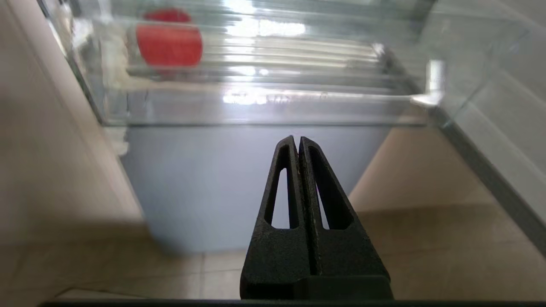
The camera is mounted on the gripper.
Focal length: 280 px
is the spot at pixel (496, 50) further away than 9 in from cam yes
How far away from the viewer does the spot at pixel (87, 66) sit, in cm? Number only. 30.4
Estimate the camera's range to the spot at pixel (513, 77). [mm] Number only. 304
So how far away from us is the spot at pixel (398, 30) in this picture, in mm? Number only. 457
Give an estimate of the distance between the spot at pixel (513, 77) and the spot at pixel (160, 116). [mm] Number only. 417
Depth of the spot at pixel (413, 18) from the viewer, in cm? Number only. 43.4
